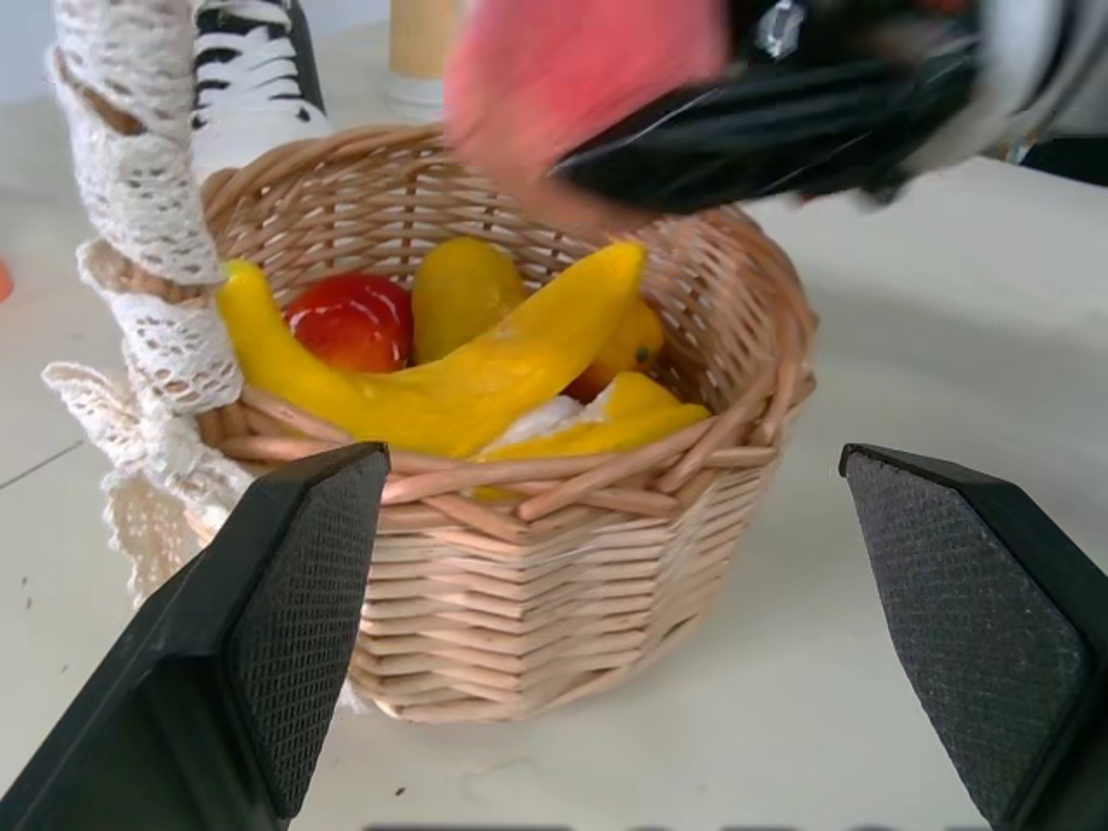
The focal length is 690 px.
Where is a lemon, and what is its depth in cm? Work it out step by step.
Location: (459, 295)
Opposite edges: (414, 316), (512, 260)
Span in pixels = sqrt((512 - 414)^2 + (316 - 260)^2) = 113 px
Real span ≈ 4.5 cm
Depth = focal length * real span / span in pixels = 690 * 4.5 / 113 = 27.5 cm
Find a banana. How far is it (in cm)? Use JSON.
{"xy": [452, 371], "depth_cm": 21.7}
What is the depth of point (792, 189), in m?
0.144
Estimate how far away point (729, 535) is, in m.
0.184
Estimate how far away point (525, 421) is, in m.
0.216
